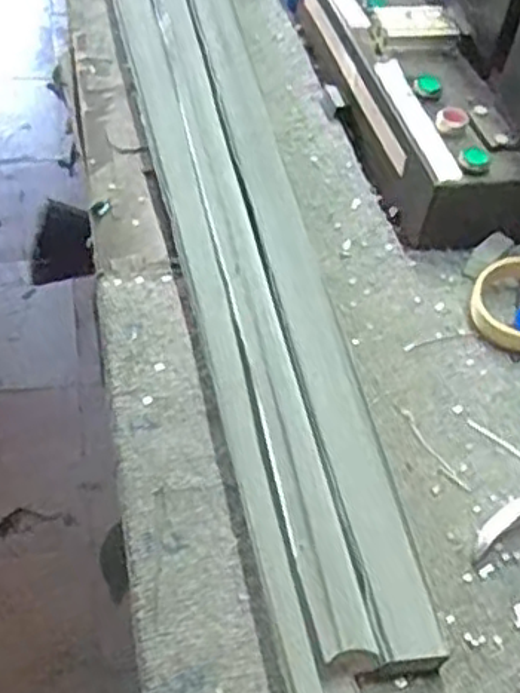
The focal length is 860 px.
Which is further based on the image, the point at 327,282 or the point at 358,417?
the point at 327,282

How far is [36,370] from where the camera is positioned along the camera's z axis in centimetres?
186.8

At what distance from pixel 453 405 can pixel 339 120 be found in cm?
40.4

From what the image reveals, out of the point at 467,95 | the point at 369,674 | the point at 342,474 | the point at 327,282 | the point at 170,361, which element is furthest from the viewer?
the point at 467,95

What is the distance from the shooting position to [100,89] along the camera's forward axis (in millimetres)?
970

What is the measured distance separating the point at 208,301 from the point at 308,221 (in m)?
0.163

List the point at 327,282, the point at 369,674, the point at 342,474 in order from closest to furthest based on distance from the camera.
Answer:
1. the point at 369,674
2. the point at 342,474
3. the point at 327,282

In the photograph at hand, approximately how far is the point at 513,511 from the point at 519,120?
1.252ft

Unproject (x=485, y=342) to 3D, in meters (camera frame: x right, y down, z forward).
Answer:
(0.198, -0.004, 0.759)

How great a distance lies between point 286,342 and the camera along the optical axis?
706 mm

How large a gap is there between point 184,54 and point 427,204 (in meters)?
0.391

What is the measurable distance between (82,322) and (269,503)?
1394 mm

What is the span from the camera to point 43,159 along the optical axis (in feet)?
7.584

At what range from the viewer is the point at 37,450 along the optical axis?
1749 millimetres

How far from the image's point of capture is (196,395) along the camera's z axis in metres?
0.687

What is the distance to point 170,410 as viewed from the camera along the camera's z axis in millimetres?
673

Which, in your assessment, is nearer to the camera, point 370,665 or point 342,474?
point 370,665

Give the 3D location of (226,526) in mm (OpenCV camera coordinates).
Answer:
(-24, 127, 605)

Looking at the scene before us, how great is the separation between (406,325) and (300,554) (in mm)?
278

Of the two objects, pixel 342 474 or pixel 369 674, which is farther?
pixel 342 474

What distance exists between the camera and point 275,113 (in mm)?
967

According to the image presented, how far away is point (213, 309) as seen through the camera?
73.0 centimetres

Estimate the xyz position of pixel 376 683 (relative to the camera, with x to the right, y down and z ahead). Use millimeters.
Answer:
(73, 211, 535)
